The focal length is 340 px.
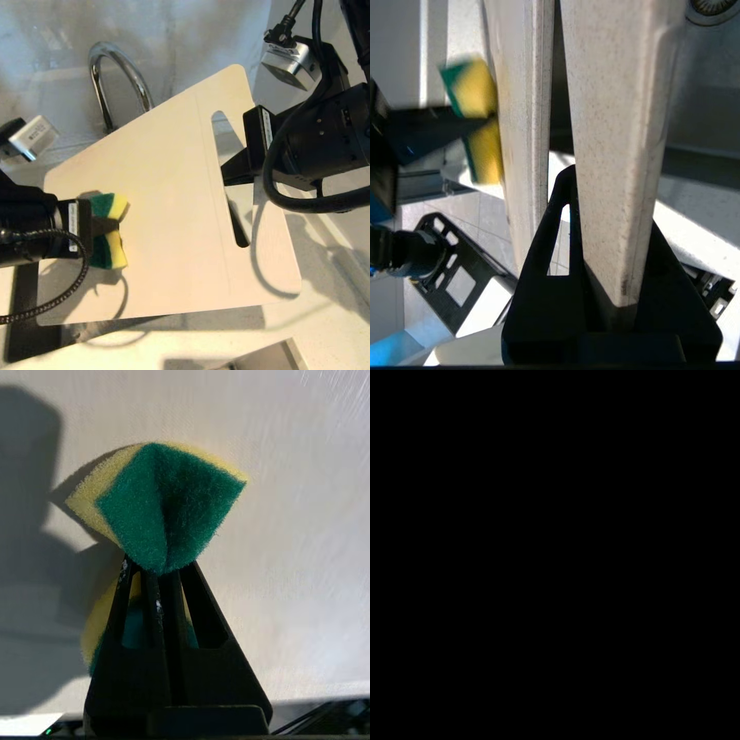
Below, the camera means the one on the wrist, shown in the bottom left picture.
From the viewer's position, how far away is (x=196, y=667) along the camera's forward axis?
0.082 meters

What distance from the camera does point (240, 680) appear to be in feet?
0.263

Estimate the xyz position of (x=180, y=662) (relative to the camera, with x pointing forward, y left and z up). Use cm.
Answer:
(8.2, 0.1, -2.6)

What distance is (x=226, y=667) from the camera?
8.3 centimetres

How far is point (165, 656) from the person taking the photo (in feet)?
0.277

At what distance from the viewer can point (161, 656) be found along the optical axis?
8.2 cm

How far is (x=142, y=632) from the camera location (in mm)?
93

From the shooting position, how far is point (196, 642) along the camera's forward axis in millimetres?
97

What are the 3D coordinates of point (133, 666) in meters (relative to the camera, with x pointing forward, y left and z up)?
(0.078, 0.012, -0.026)

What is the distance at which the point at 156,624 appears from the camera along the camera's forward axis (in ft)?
0.293

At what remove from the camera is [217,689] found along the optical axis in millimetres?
77
